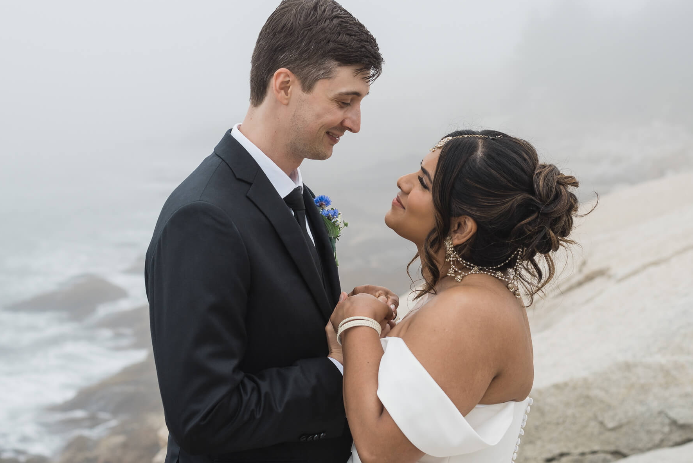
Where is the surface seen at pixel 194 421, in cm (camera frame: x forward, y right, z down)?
(164, -40, 50)

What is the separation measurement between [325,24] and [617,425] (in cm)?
388

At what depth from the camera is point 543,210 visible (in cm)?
205

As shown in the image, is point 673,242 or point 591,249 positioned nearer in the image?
point 673,242

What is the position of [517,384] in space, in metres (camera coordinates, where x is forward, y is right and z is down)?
(2.05, 0.57, 0.51)

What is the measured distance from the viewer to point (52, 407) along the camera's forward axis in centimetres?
1192

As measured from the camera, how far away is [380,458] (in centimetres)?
179

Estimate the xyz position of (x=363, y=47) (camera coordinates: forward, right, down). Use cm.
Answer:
(212, 6, -63)

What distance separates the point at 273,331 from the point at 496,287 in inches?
29.6

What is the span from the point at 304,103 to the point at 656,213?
12714 mm

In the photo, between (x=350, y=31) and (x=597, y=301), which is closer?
(x=350, y=31)

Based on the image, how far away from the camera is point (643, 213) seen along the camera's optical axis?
43.2 feet

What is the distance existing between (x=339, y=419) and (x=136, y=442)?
734 cm

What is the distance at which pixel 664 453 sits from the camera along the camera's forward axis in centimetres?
427

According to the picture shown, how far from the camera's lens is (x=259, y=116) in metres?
2.14

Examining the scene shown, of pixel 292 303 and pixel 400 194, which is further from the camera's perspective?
pixel 400 194

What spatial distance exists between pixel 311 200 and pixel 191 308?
3.06 ft

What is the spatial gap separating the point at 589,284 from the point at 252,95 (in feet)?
22.8

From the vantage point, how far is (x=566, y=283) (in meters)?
8.71

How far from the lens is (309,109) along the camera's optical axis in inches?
82.4

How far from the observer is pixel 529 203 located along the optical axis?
2.06 m

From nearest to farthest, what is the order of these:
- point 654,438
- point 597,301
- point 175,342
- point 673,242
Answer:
point 175,342 → point 654,438 → point 597,301 → point 673,242

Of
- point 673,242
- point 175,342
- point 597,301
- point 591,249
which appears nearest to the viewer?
point 175,342
